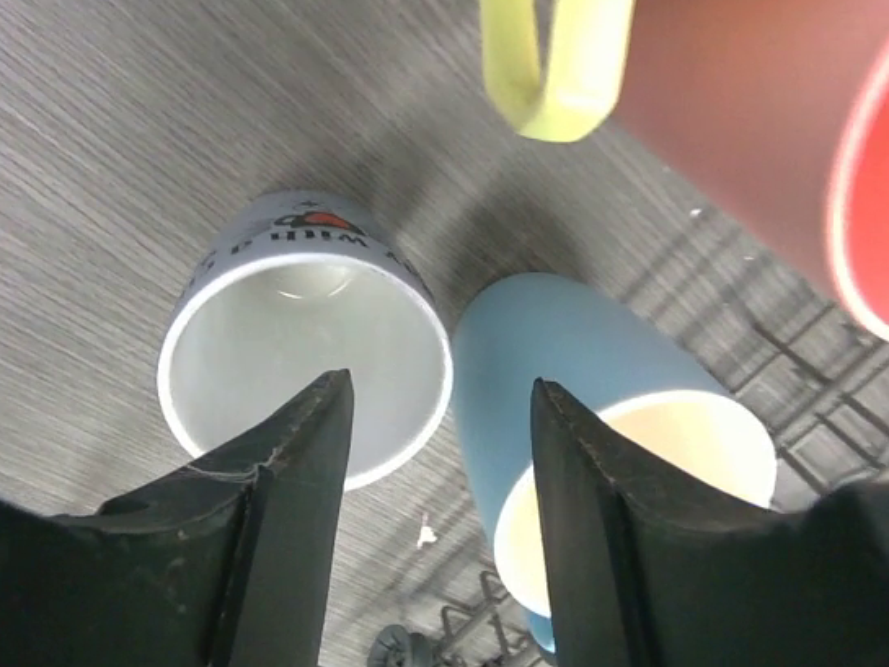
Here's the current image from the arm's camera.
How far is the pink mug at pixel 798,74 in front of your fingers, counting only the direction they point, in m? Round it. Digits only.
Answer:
0.03
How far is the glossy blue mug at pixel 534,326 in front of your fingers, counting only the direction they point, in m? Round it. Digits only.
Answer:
0.04
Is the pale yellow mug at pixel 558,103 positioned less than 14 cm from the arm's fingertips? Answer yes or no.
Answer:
Yes
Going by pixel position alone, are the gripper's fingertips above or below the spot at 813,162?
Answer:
Below
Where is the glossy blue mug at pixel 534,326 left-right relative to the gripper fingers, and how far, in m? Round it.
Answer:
0.03 to the right
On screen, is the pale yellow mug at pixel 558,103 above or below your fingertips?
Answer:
Above
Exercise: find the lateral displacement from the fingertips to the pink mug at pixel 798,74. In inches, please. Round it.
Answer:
3 to the right
